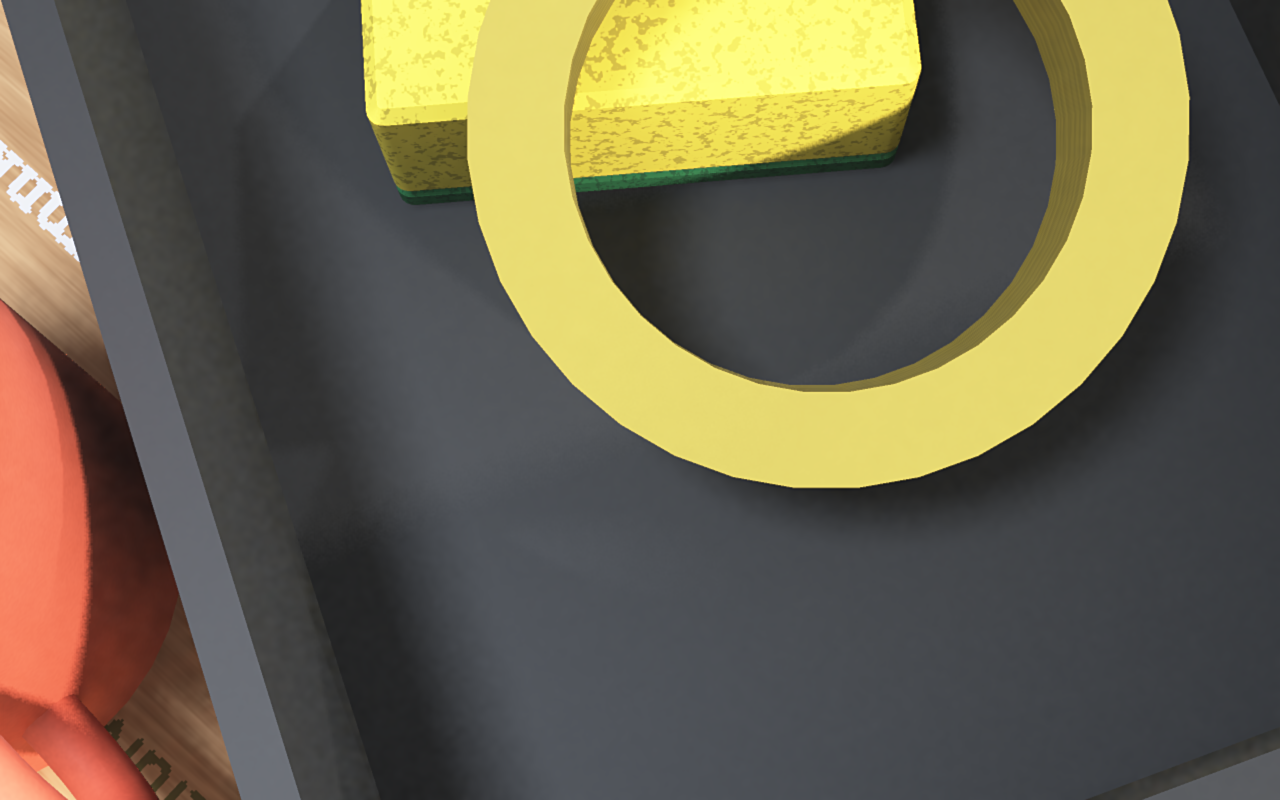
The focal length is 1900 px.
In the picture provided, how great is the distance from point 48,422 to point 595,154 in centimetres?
10.4

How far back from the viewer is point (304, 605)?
0.300 meters

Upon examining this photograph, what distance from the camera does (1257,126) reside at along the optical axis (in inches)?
13.15

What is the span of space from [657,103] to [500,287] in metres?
0.050

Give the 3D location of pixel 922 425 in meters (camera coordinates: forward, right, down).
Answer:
(0.275, 0.041, 0.004)

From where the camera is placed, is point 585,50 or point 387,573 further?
point 387,573

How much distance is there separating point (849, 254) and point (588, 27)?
72 mm

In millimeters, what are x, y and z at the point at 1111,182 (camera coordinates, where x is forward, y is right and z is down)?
(273, 68, -31)

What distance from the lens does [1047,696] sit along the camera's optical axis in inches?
12.23

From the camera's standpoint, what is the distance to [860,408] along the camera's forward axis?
0.275 metres

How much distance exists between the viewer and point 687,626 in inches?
12.38

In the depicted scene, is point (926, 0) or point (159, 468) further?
point (926, 0)

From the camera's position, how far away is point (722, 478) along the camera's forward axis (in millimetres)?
321

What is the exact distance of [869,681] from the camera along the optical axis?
1.023ft

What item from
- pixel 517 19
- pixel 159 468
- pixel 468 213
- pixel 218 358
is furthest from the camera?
pixel 468 213

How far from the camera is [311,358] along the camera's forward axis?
0.327 metres

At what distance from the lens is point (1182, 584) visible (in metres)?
0.315

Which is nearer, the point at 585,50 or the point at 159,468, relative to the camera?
the point at 159,468

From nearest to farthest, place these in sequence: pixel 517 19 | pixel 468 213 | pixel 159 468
pixel 159 468 → pixel 517 19 → pixel 468 213

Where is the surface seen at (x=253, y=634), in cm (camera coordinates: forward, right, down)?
(24.6, -5.0, 3.0)

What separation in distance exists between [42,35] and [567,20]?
73mm

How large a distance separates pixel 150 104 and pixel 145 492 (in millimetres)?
71

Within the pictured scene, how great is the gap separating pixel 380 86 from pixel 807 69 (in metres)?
0.067
